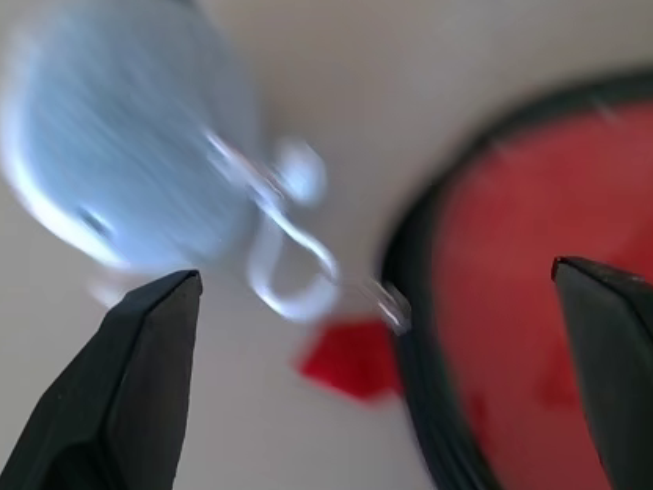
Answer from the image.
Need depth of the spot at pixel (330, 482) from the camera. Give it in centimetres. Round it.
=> 19 centimetres, roughly.
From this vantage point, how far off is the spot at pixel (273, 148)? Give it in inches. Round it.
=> Close to 10 inches.
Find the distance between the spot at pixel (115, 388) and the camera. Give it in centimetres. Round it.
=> Maybe 8 centimetres.
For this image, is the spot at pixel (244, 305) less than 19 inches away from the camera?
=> Yep.
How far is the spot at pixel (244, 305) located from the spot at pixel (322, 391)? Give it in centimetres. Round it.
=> Best guess: 4 centimetres.
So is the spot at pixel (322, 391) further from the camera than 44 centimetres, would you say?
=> Nope.
